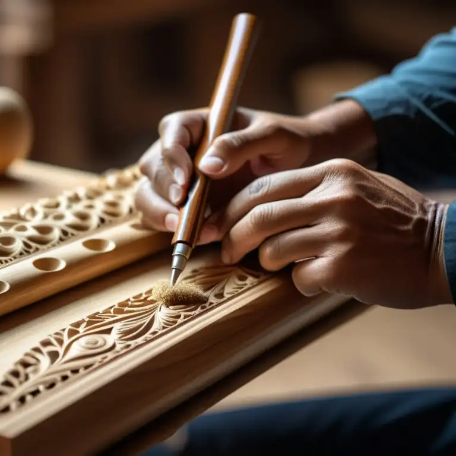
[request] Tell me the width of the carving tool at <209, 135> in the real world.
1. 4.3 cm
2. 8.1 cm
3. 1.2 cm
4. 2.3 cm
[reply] 3
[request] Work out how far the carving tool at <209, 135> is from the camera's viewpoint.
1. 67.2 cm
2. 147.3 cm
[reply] 1
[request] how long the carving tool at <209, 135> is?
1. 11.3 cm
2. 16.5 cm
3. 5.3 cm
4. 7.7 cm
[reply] 2
